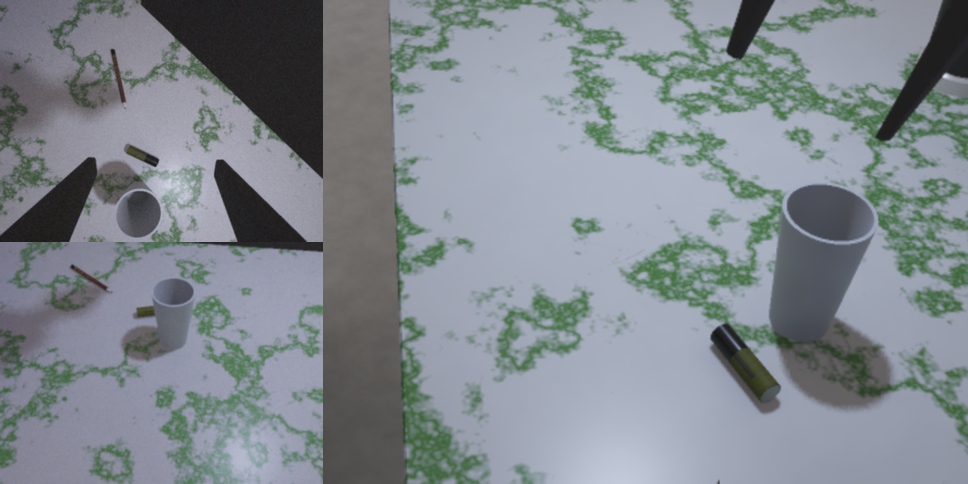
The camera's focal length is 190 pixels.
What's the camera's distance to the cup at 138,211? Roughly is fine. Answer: around 0.34 metres
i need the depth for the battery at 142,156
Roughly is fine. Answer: around 0.36 metres
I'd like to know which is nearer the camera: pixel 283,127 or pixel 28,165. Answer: pixel 28,165
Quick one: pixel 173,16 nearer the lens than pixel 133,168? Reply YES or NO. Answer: NO
